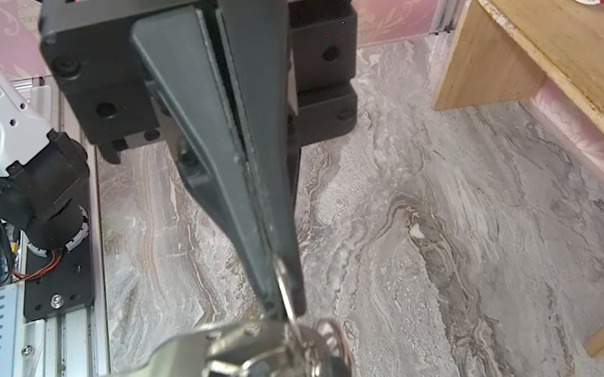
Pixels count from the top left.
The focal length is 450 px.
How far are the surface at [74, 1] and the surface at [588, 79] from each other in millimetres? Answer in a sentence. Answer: The surface at [74, 1] and the surface at [588, 79] are 523 millimeters apart.
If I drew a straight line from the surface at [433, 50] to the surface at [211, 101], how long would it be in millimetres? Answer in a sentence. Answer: A straight line from the surface at [433, 50] to the surface at [211, 101] would be 840 millimeters long.
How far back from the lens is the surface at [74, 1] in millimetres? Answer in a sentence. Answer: Measured from the camera, the surface at [74, 1] is 135 millimeters away.
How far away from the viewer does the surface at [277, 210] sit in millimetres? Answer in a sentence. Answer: The camera sees the surface at [277, 210] at a depth of 109 millimeters.
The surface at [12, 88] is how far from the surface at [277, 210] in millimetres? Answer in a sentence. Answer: The straight-line distance between the surface at [277, 210] and the surface at [12, 88] is 428 millimeters.
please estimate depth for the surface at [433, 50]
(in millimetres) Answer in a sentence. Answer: Measured from the camera, the surface at [433, 50] is 872 millimeters away.
